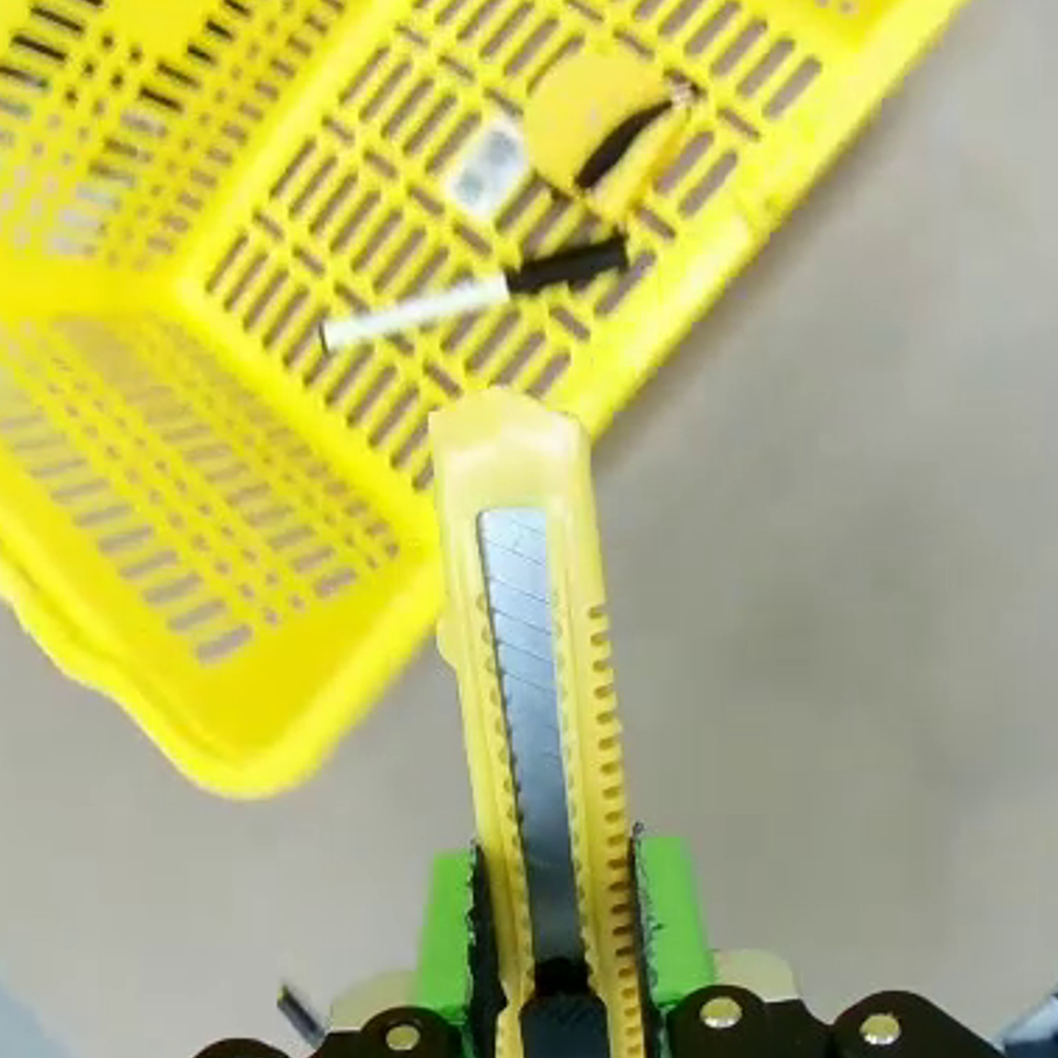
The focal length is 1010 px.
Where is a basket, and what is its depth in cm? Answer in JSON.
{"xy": [82, 452], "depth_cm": 33.4}
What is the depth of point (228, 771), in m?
0.269
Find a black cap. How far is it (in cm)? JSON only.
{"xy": [575, 264], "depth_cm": 38.7}
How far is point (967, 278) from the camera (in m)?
0.361
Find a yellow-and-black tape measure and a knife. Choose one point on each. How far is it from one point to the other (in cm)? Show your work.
Yellow-and-black tape measure: pixel (608, 130), depth ≈ 36.1 cm
Knife: pixel (530, 678), depth ≈ 13.3 cm
Gap in the image plane ≈ 19.5 cm
Depth gap = 36.1 - 13.3 = 22.8 cm
Total distance = √(gap in the image plane² + depth gap²) = √(19.5² + 22.8²) = 30.0 cm
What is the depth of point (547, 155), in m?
0.372
